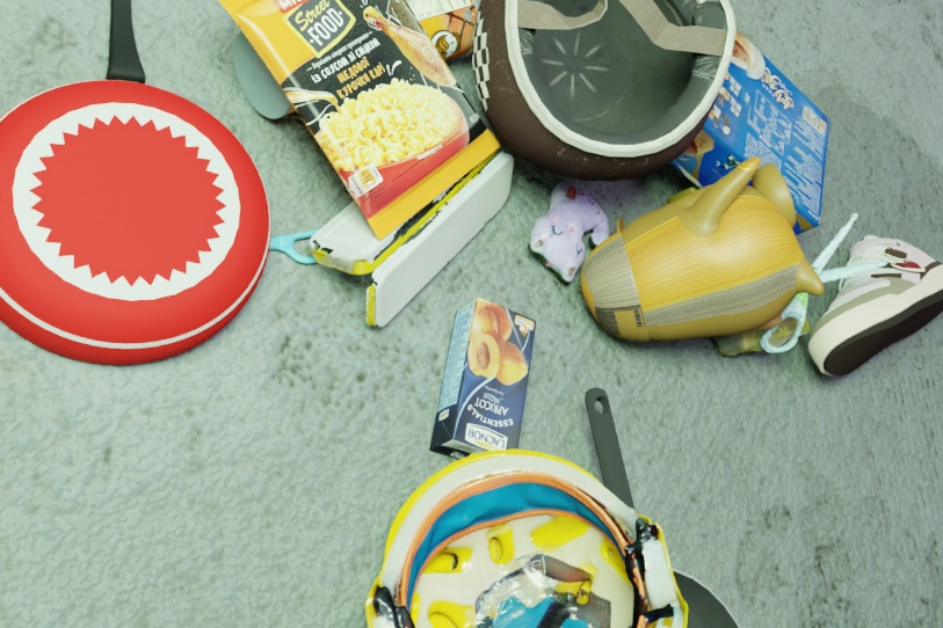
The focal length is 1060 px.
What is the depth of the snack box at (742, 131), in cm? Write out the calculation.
Endpoints: (679, 156), (819, 224)
True size ≈ 16.1 cm
Size in the image = √((819 − 679)² + (224 − 156)²) = 156 px
Distance = focal length × true size / size in the image = 1060 × 16.1 / 156 = 109.4 cm
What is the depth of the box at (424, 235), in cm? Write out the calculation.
Endpoints: (353, 274), (498, 152)
True size ≈ 16.1 cm
Size in the image = √((498 − 353)² + (274 − 152)²) = 189 px
Distance = focal length × true size / size in the image = 1060 × 16.1 / 189 = 90.3 cm
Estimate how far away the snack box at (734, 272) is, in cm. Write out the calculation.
Endpoints: (730, 177), (731, 356)
True size ≈ 18.8 cm
Size in the image = √((731 − 730)² + (356 − 177)²) = 179 px
Distance = focal length × true size / size in the image = 1060 × 18.8 / 179 = 111.3 cm
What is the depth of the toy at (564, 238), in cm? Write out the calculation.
Endpoints: (593, 199), (543, 263)
True size ≈ 7.6 cm
Size in the image = √((593 − 543)² + (263 − 199)²) = 81 px
Distance = focal length × true size / size in the image = 1060 × 7.6 / 81 = 99.5 cm
